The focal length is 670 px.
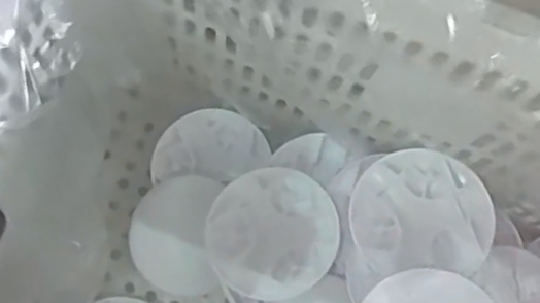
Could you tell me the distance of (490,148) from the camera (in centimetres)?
49.7

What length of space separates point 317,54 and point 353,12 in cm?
7.0

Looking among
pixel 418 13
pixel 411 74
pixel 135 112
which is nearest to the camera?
pixel 418 13

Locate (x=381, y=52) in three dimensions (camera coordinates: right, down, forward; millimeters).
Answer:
(70, -62, 419)

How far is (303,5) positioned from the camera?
397mm

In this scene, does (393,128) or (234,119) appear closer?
(393,128)

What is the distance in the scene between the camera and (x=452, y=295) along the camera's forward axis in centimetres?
49.4

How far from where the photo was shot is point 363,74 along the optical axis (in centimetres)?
45.6

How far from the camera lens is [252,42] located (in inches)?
18.71

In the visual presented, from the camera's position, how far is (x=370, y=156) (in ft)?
1.831

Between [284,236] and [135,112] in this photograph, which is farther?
[135,112]

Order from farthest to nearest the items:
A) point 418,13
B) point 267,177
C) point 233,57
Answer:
point 267,177 → point 233,57 → point 418,13

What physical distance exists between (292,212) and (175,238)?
11.0 centimetres

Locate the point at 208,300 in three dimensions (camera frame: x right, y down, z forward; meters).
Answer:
(-0.055, 0.134, 0.602)

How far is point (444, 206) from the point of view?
53.7 cm

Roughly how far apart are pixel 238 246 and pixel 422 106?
188mm

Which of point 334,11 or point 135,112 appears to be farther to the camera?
point 135,112

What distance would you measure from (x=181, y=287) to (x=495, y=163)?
0.938 feet

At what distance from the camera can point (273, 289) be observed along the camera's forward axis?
529 mm

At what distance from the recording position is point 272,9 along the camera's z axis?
41.9 cm

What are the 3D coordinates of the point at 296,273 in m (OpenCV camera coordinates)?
(0.021, 0.097, 0.532)

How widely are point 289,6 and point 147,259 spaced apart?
28.6 centimetres

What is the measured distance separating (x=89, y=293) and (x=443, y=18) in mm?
354
